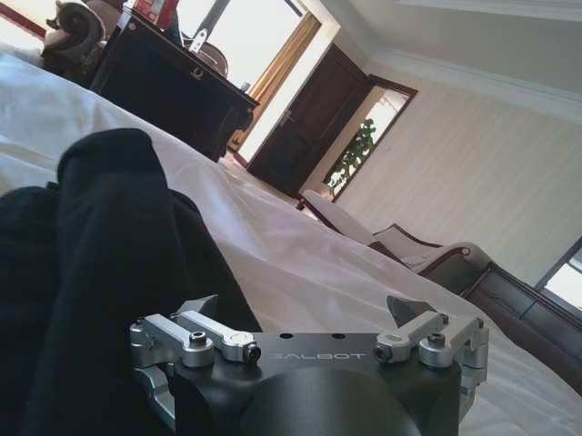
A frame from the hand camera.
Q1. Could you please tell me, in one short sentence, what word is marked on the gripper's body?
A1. The gripper's body is marked with the word "GALBOT".

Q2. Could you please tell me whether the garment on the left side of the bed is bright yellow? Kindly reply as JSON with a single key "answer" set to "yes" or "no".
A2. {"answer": "no"}

Q3. Less than 1.1 metres from the camera: is that where pixel (536, 24) is?
A3. Nope.

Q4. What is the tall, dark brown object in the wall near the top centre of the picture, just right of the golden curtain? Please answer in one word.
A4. Door

